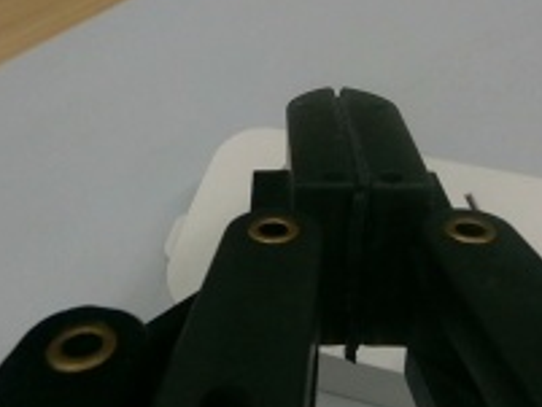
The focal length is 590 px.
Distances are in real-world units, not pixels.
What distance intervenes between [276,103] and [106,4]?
0.401ft

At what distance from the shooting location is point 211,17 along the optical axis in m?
0.26

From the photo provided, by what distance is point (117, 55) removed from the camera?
0.25 metres

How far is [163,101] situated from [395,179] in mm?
167

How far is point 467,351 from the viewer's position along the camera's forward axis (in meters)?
0.07

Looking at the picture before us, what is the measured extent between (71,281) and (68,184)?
39 millimetres

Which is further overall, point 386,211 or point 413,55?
point 413,55

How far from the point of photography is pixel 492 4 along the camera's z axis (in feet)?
0.83

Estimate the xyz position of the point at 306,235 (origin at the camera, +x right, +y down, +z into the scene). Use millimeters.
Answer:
(5, 4, 76)

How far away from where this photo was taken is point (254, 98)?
0.763 ft

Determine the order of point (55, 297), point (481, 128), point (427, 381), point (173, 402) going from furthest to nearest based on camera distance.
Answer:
point (481, 128) → point (55, 297) → point (427, 381) → point (173, 402)

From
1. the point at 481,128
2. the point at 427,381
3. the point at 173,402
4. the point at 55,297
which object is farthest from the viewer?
the point at 481,128

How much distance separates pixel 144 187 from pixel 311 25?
104mm

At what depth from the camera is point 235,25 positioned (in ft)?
0.84

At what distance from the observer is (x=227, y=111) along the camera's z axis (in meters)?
0.23

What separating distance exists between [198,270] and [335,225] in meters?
0.08

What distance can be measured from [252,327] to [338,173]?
0.03m

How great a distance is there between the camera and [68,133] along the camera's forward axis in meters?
0.23

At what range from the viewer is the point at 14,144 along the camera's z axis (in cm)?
22.9

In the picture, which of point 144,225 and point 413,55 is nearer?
point 144,225

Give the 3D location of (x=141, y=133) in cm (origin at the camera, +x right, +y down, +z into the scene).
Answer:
(-5.0, -2.7, 22.7)

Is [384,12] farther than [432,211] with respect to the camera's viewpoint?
Yes

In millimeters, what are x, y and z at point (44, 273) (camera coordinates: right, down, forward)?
(-75, 23, 199)
